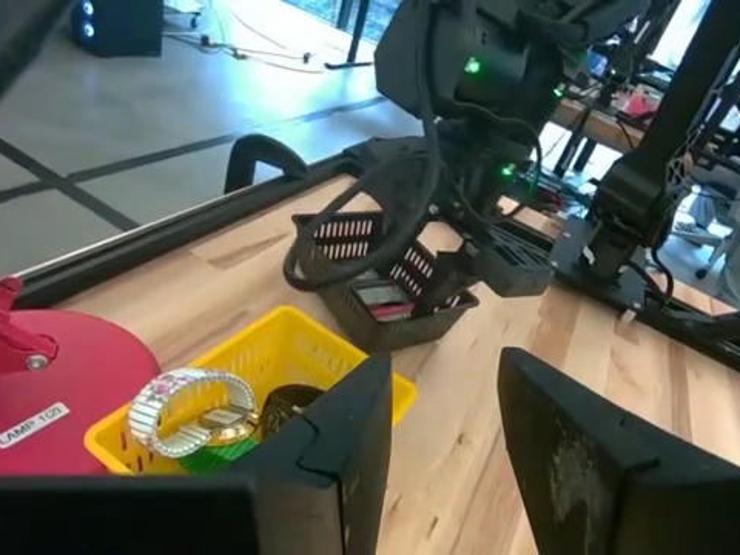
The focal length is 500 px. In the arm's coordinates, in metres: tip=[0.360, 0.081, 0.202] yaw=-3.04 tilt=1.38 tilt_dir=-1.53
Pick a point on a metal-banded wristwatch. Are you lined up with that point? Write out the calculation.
Metal-banded wristwatch: at (222, 426)
Where the gripper would land if it went straight down: below the picture
Offset right in the picture ≈ -0.066 m
Offset up in the picture ≈ 0.112 m
Picture right, in the arm's axes = (cos(yaw), sin(yaw)) = (cos(-3.04), sin(-3.04)) = (-0.995, -0.101)
Picture up, in the arm's axes = (-sin(yaw), cos(yaw)) = (0.101, -0.995)
Move = offset right * picture right + offset up * picture up = -0.066 * (-0.995, -0.101) + 0.112 * (0.101, -0.995) = (0.077, -0.105) m
Goal = tip + move = (0.360, 0.081) + (0.077, -0.105) = (0.437, -0.024) m
Length of the move = sqrt(0.077^2 + (-0.105)^2) = 0.130 m
Lined up (within 0.02 m)? 0.130 >= 0.02, so no
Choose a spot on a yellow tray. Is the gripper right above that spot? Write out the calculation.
Yellow tray: at (284, 352)
Where the gripper would land if it went straight down: below the picture
Offset right in the picture ≈ -0.047 m
Offset up in the picture ≈ 0.191 m
Picture right, in the arm's axes = (cos(yaw), sin(yaw)) = (cos(-3.04), sin(-3.04)) = (-0.995, -0.101)
Picture up, in the arm's axes = (-sin(yaw), cos(yaw)) = (0.101, -0.995)
Move = offset right * picture right + offset up * picture up = -0.047 * (-0.995, -0.101) + 0.191 * (0.101, -0.995) = (0.066, -0.185) m
Goal = tip + move = (0.360, 0.081) + (0.066, -0.185) = (0.426, -0.104) m
Length of the move = sqrt(0.066^2 + (-0.185)^2) = 0.196 m
Lined up (within 0.02 m)? 0.196 >= 0.02, so no
